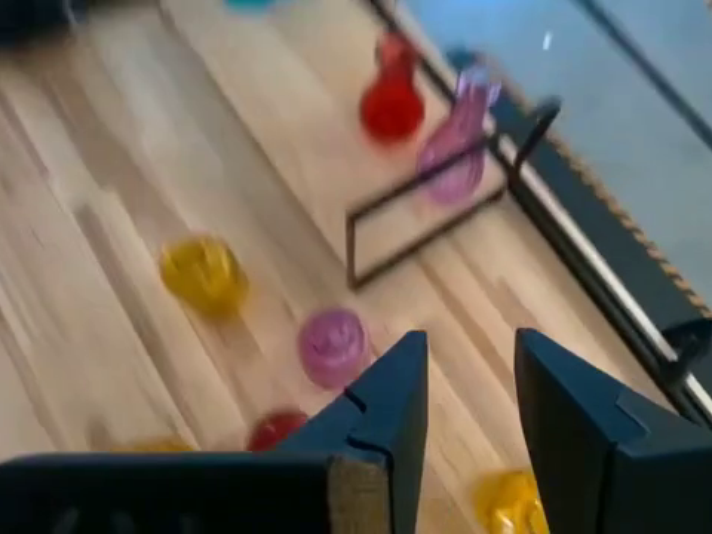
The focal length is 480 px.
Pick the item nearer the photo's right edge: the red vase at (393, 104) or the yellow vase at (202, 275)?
The red vase.
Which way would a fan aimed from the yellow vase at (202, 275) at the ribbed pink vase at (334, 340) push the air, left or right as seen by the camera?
Right.
